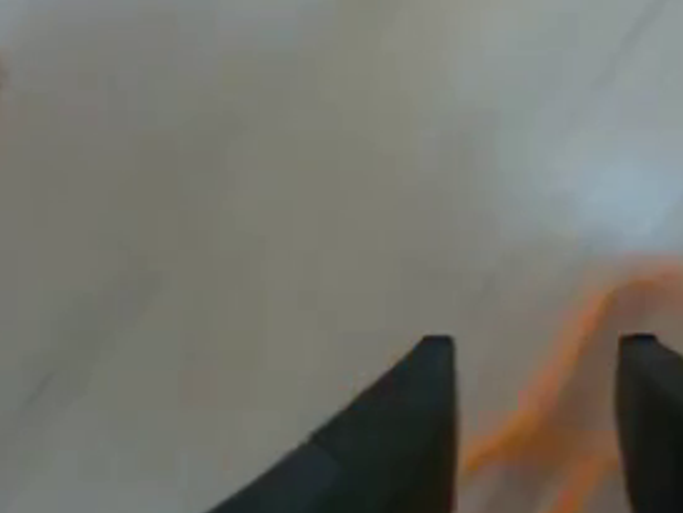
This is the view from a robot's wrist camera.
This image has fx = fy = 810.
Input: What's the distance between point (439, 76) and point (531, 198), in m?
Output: 0.026
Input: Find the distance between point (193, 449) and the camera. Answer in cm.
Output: 14.5
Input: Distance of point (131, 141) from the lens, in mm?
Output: 142
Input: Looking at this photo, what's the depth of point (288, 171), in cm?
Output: 14.0
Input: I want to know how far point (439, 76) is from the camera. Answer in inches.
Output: 5.4
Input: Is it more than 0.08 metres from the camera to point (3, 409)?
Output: yes
